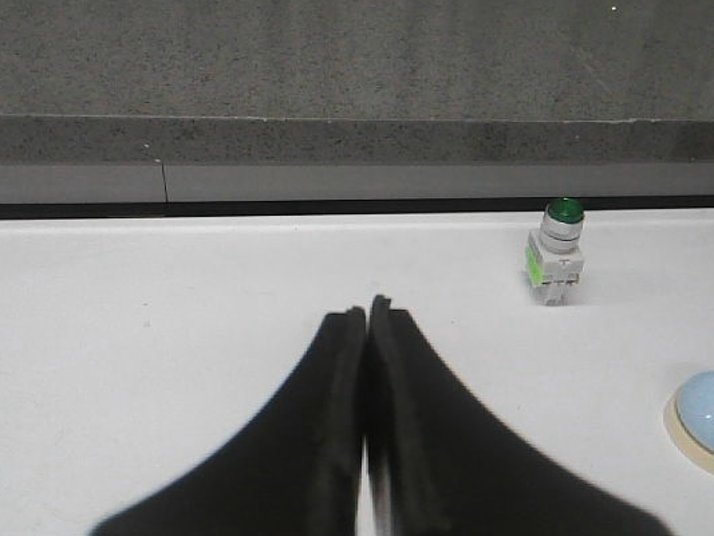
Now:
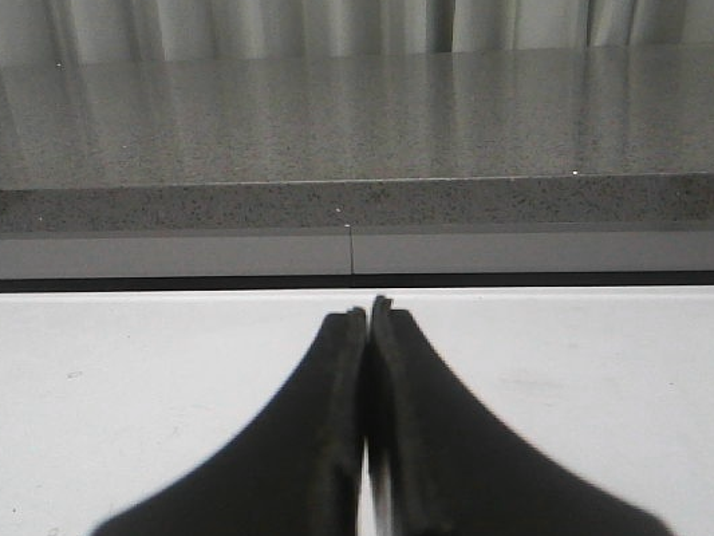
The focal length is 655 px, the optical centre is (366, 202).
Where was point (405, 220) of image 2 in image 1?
[219, 156]
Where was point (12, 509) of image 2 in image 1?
out of view
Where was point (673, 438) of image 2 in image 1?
hidden
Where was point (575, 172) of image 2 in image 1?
[389, 114]
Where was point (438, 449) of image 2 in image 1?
on the gripper
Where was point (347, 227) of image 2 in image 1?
[157, 161]
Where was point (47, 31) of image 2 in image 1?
out of view
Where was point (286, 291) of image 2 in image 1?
[93, 222]
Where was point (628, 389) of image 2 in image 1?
hidden
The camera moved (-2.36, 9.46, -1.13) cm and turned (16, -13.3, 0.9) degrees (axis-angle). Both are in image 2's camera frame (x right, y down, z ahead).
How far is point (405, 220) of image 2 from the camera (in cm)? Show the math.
Same point in image 1: (219, 156)
Lens distortion: small
With the camera's turn undone = (219, 156) rotated by (-16, 13.3, -0.9) degrees = (374, 342)
Parallax in y = 342 - 220 = 122 px
Pixels from centre = 342 - 202 = 140 px
Depth = (focal length · move down - pixels from centre · move ahead) / parallax = (655 · 9.46 - 140 · (-1.13)) / 122 = (6196.3 - (-158.2)) / 122 = 6354.5 / 122 = 52.1 cm
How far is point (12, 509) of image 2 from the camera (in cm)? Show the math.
Same point in image 1: out of view, so can't triangulate
Estimated depth ≈ 34.9 cm
